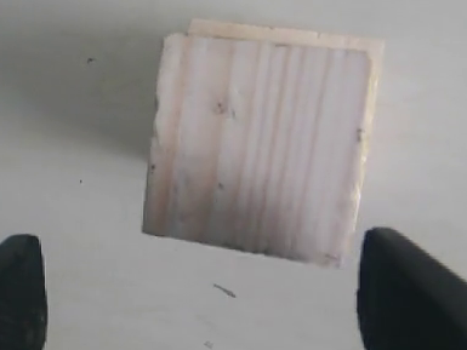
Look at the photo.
Projected onto the approach axis, the distance from the fingertips to the small wood cube comes to 2.5 centimetres.
With respect to the gripper tips, the lateral displacement of the small wood cube is 1.4 centimetres right.
To be aimed dead at the small wood cube, I should move in my camera view up.
